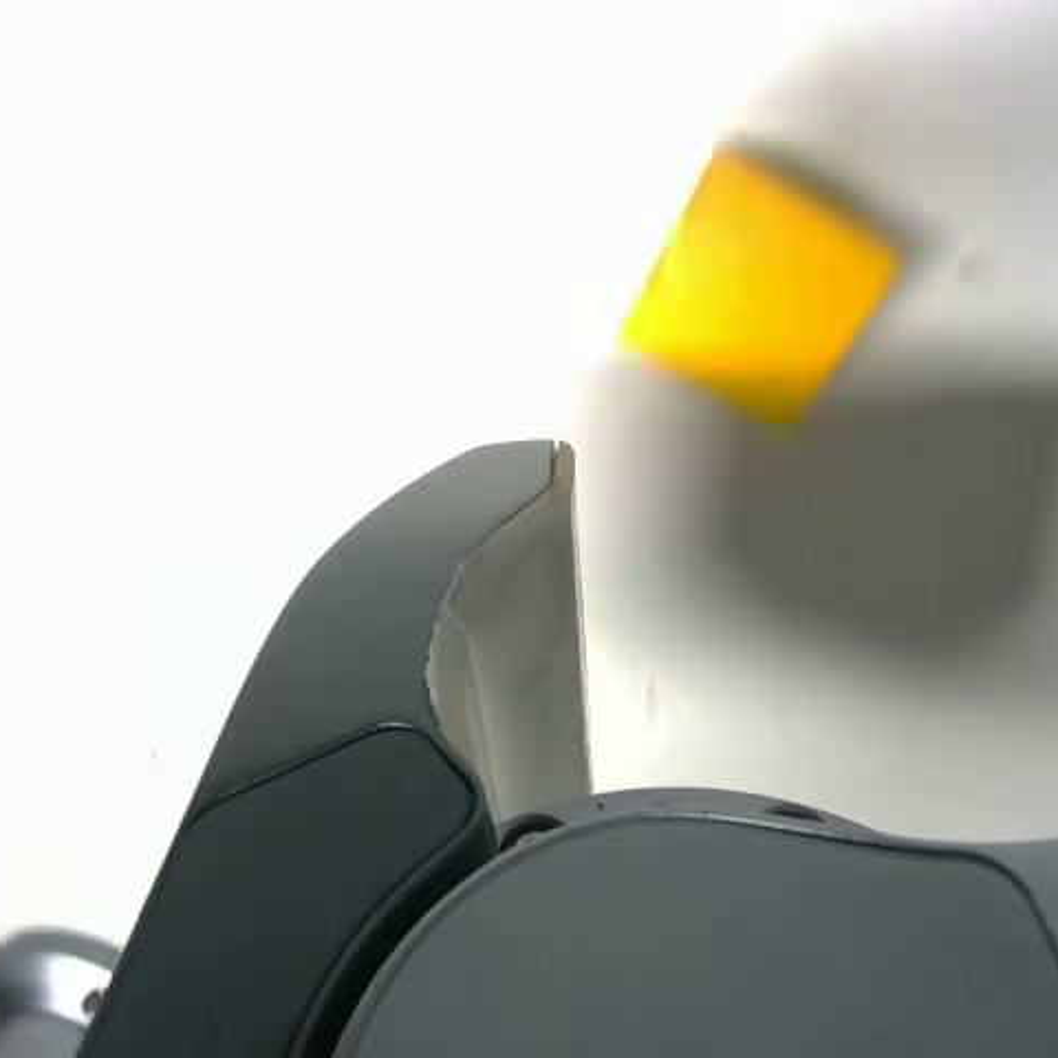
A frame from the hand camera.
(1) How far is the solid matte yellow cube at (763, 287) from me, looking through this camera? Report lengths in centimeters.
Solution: 16.4 cm or so.
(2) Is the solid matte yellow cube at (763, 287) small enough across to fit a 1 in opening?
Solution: no
